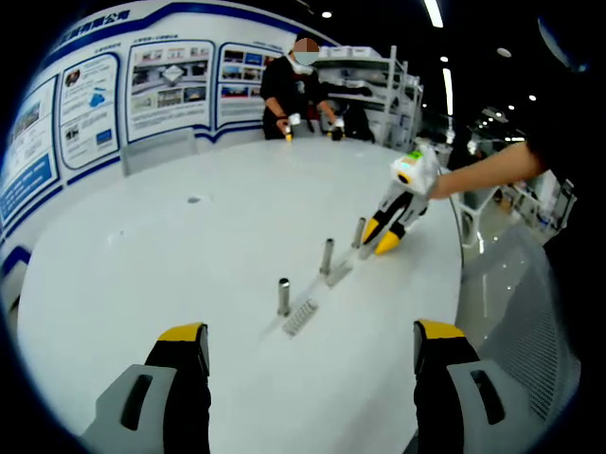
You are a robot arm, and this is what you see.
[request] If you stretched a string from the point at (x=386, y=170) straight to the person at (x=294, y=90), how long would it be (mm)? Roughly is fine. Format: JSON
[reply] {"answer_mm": 927}
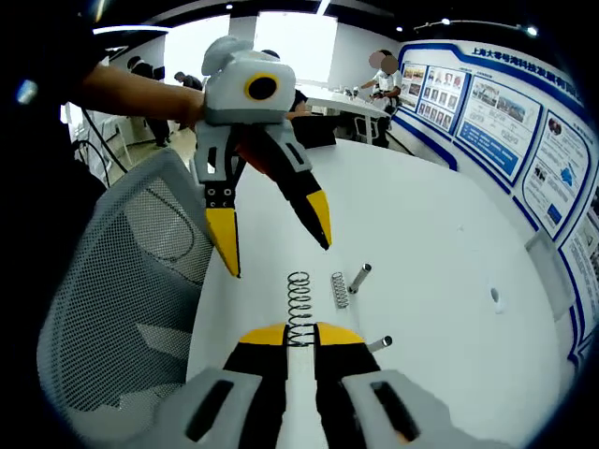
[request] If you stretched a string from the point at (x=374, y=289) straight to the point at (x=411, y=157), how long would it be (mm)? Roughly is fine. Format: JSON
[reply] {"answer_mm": 731}
